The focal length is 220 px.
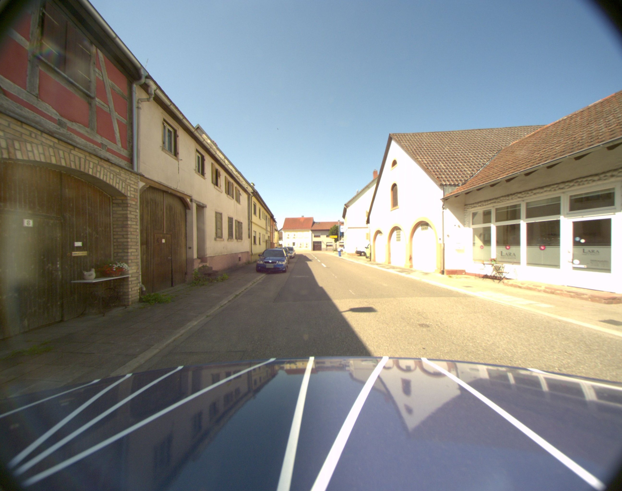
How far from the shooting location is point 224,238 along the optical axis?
12880mm

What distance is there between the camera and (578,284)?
6569 millimetres

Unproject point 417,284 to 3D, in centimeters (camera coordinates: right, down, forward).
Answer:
(456, 158, 942)

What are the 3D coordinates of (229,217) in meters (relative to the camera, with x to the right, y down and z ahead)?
(-5.28, -1.95, 13.88)

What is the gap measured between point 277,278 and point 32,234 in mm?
8751

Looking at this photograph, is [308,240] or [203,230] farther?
[308,240]

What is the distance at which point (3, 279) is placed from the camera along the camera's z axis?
3.37 meters

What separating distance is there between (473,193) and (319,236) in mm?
63281

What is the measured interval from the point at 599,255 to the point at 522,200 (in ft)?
9.26

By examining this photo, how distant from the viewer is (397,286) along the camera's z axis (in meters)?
8.90

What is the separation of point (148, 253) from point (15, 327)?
3.39m

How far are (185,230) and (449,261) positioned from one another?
40.3 feet

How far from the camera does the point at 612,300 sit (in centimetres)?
568

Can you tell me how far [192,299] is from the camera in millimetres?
6873

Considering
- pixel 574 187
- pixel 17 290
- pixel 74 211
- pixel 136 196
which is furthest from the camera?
pixel 574 187

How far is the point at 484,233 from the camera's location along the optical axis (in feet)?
35.5

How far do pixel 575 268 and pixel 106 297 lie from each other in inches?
509

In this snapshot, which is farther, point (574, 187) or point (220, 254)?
point (220, 254)

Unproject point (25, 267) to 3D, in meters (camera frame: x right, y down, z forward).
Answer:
(-4.76, 0.32, 3.63)

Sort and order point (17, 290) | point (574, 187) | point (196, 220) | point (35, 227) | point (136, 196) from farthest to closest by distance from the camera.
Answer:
1. point (196, 220)
2. point (574, 187)
3. point (136, 196)
4. point (35, 227)
5. point (17, 290)

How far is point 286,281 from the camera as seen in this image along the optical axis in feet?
35.1

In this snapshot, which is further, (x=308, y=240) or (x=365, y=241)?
(x=308, y=240)

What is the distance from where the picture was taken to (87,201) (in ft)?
15.5
